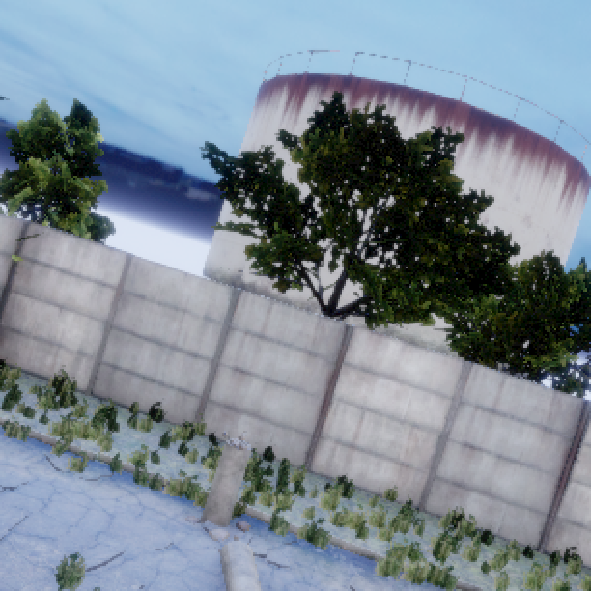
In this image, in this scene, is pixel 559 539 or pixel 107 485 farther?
pixel 559 539

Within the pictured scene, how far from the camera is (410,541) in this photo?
12.5 metres

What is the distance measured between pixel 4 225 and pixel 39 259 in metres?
1.24

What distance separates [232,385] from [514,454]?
6.94 meters

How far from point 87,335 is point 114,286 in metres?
1.41

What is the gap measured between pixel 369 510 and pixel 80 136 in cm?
1252

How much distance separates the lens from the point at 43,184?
16983 millimetres

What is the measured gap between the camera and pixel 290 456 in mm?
15091

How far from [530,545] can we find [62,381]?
11908 mm

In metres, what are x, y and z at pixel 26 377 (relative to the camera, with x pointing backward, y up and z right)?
(-15.74, -2.09, -6.72)

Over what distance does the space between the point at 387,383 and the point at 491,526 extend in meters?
3.93

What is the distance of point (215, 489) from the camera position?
1047cm

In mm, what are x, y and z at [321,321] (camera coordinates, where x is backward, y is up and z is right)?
(-14864, -653, 654)

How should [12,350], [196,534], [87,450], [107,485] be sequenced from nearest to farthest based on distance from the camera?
[196,534], [107,485], [87,450], [12,350]

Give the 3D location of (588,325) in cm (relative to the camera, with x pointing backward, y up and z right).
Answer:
(-2103, -107, 1016)

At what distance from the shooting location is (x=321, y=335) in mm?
14877

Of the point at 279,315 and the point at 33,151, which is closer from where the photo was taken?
the point at 279,315

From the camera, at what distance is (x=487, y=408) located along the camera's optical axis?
1447 centimetres

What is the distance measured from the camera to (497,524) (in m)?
14.4

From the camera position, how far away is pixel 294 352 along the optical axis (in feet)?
49.2

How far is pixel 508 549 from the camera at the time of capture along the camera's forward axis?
1278cm

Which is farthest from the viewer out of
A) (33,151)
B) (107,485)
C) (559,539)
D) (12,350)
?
(33,151)

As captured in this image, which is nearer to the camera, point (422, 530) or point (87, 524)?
point (87, 524)
